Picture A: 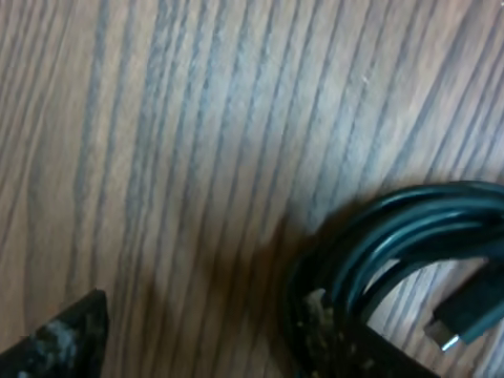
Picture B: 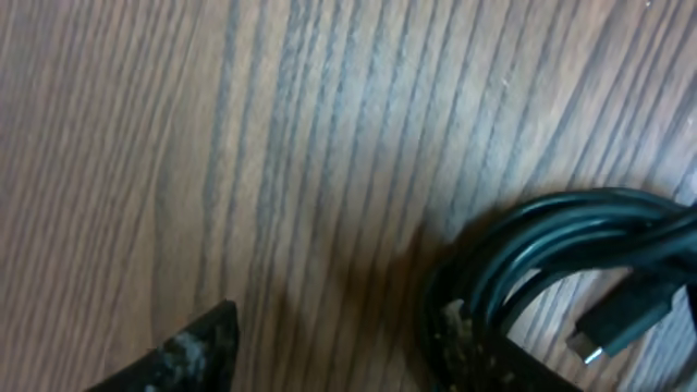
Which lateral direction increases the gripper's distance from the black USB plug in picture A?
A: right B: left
B
